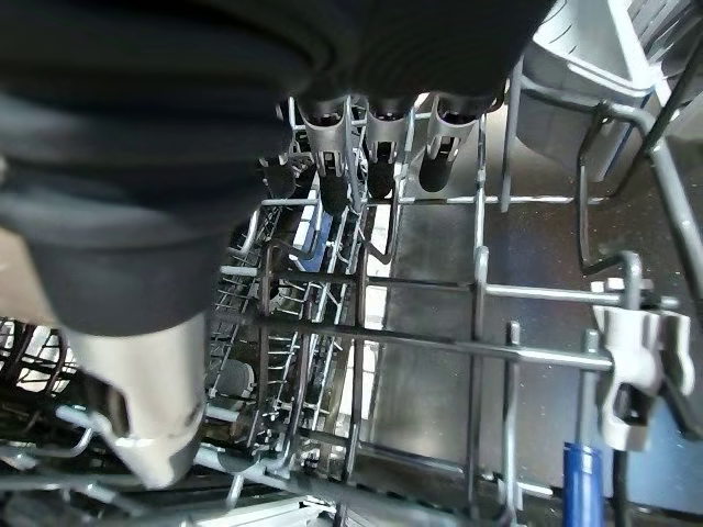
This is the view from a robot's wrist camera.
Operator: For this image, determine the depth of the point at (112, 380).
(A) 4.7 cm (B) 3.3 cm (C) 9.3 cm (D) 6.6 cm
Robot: A
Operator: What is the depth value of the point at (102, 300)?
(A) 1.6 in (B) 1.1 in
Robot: A
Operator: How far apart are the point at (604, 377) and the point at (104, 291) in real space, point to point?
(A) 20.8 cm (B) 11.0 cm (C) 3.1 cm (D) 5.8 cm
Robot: B
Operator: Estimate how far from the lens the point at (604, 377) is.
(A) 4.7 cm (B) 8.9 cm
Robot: B
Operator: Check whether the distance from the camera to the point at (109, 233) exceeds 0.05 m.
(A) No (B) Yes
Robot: A
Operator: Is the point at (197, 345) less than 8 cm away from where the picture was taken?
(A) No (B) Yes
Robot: B
